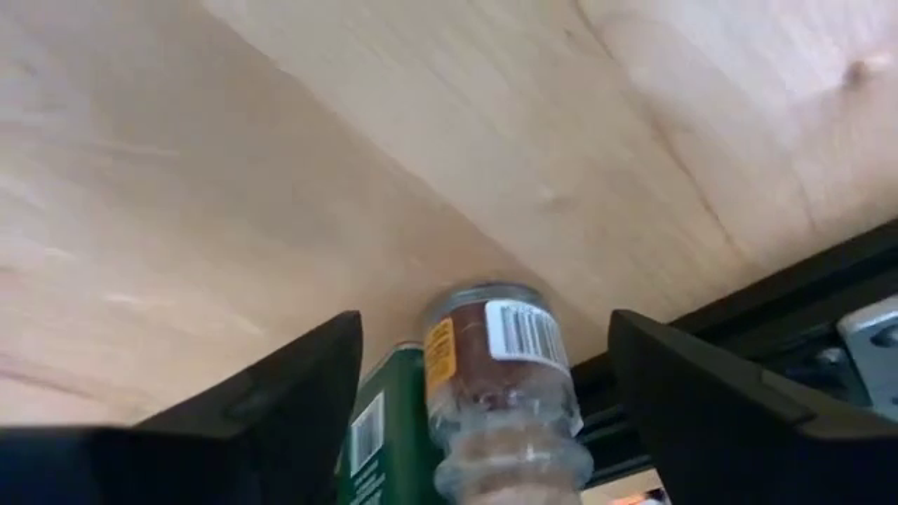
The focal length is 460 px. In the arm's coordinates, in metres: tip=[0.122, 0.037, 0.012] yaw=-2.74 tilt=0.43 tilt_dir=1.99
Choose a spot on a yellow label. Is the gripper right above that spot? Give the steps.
Yellow label: at (441, 337)
Going straight down, the gripper lands at: (484, 256)
Error right in the picture: about -0.012 m
Error up in the picture: about -0.016 m
Picture right, in the arm's axes = (cos(yaw), sin(yaw)) = (cos(-2.74), sin(-2.74)) = (-0.920, -0.391)
Picture up, in the arm's axes = (-sin(yaw), cos(yaw)) = (0.391, -0.920)
Move = error right * picture right + error up * picture up = -0.012 * (-0.920, -0.391) + (-0.016) * (0.391, -0.920) = (0.005, 0.019) m
New position = tip + move = (0.122, 0.037) + (0.005, 0.019) = (0.127, 0.056) m
Distance to move = sqrt(0.005^2 + 0.019^2) = 0.01965 m
Lined up (within 0.02 m)? 0.01965 < 0.02, so yes
